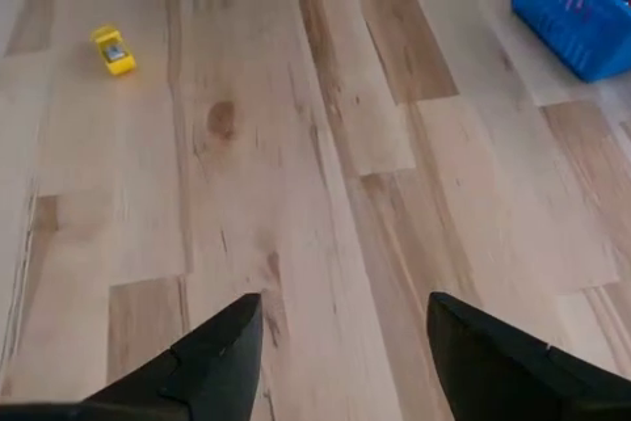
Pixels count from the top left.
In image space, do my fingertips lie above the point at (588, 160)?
No.
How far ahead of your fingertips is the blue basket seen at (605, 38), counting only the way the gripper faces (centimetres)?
Along the tool axis, the blue basket seen at (605, 38) sits beyond the tool tip by 17.4 cm.
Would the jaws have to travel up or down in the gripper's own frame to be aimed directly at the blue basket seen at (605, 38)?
To aim directly at the blue basket seen at (605, 38), the end effector must shift, in its own frame, up.
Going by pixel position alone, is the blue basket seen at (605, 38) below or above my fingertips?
The blue basket seen at (605, 38) appears above the fingertips in the image.
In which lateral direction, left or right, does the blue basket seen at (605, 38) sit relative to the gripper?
To center on the blue basket seen at (605, 38), the arm must translate right.
